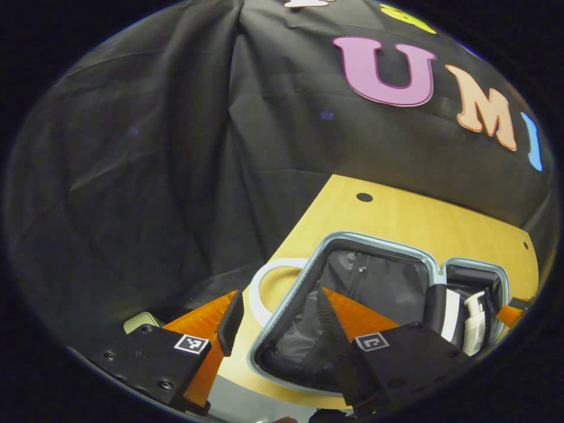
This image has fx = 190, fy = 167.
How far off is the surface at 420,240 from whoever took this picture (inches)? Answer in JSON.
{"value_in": 15.5}
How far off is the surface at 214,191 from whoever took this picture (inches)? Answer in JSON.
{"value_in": 28.1}
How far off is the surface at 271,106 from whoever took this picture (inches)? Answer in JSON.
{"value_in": 24.7}
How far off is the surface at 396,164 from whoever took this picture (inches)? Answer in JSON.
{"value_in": 22.4}
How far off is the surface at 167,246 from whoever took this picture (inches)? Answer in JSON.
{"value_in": 23.0}
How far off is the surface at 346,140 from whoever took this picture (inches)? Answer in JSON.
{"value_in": 23.9}
